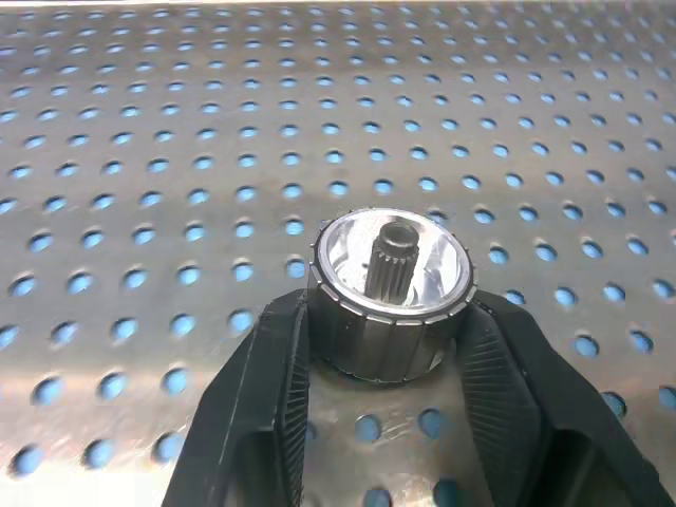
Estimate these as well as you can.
Query: Where along the depth axis is the roller @ (390, 286), counting from the camera, in inches? Reply in plain English.
Result: Close to 3.3 inches.
Query: Looking at the roller @ (390, 286), how wide is it, in inches? Reply in plain English.
Result: 1.4 inches, roughly.
